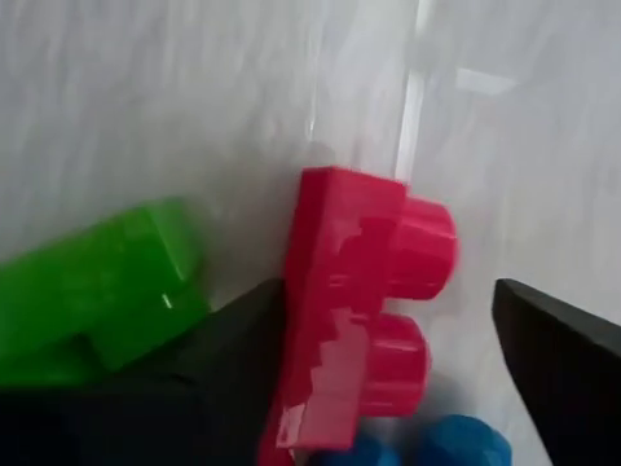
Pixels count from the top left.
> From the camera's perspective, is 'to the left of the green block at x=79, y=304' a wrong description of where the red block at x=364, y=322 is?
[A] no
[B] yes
B
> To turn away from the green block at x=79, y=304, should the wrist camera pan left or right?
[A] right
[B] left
A
